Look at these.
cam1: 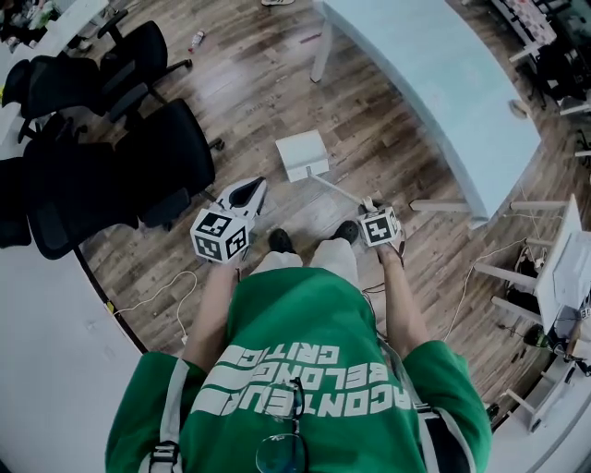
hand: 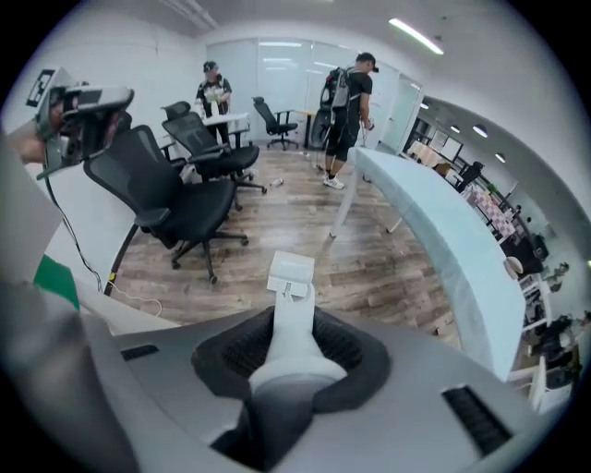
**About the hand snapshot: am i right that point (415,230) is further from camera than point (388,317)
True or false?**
False.

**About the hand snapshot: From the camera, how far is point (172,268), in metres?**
0.920

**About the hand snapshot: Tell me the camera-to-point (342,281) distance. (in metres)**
0.998

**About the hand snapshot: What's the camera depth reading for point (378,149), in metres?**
3.317

